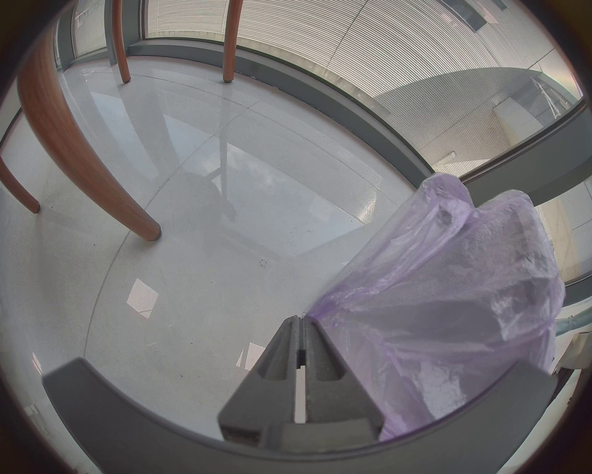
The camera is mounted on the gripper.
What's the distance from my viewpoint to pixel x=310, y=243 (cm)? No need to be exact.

25 cm

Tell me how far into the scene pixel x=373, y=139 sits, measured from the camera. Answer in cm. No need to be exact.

37 cm

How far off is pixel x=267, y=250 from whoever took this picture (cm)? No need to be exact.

23 cm

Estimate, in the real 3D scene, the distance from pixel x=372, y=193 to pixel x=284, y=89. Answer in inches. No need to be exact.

14 in

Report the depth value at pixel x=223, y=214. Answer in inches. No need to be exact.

9 in

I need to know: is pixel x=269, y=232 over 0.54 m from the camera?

no

